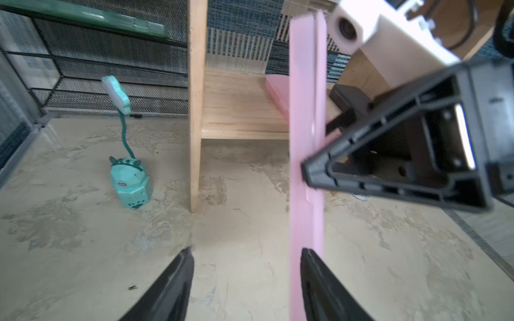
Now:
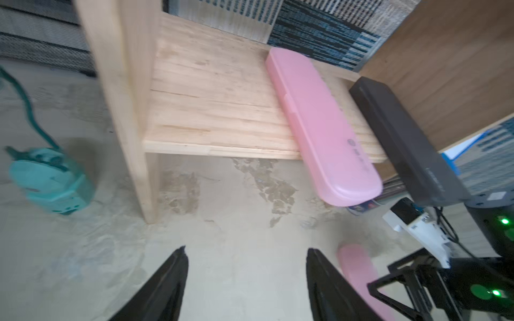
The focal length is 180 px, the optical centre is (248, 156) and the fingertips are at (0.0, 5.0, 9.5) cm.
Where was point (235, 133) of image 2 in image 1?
[251, 124]
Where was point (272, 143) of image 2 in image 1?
[275, 128]
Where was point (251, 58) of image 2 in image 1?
[255, 83]
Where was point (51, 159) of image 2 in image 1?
[134, 163]
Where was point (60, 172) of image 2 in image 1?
[139, 171]
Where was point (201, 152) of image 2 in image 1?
[232, 135]
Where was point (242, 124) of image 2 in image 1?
[254, 119]
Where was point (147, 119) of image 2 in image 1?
[201, 120]
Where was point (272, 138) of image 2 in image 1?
[275, 126]
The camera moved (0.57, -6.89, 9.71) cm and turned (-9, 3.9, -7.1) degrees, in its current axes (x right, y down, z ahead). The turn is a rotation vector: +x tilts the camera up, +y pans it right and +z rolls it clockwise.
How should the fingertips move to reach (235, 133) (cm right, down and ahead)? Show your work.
In image 1: (251, 124)
Lens distortion: small
Without the rotation = (251, 124) rotated by (9, -3.9, 7.1) degrees = (245, 94)
Disparity in y = 94 - 133 = -39 px
Pixels from centre = 94 - 156 = -62 px
Depth = (focal length * move down - pixels from centre * move ahead) / disparity = (180 * (-6.89) - (-62) * 9.71) / (-39) = (-1240.2 - (-602.02)) / (-39) = -638.18 / (-39) = 16.4 cm
Right of the camera = (x - centre x) * depth / focal length = (235 - 248) * 16.4 / 180 = -1.2 cm
Down from the camera = (y - centre y) * depth / focal length = (133 - 156) * 16.4 / 180 = -2.1 cm
From the fingertips = (right, down, depth) - fingertips = (-1.2, -2.1, 16.4) - (0.0, 5.0, 9.5) = (-1.2, -7.1, 6.9) cm
Would closing now pinch that exact spot? no
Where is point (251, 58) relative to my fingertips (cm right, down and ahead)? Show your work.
In image 1: (255, 83)
Lens distortion: small
Without the rotation = (255, 83) rotated by (9, -3.9, 7.1) degrees = (254, 49)
Disparity in y = 49 - 58 = -9 px, too small to triangulate
Estimated depth ~ 25.6 cm
Right of the camera ~ 0.4 cm
Down from the camera ~ -13.0 cm
From the fingertips = (right, down, depth) - fingertips = (0.4, -13.0, 25.6) - (0.0, 5.0, 9.5) = (0.4, -18.0, 16.1) cm
Would closing now pinch that exact spot? no
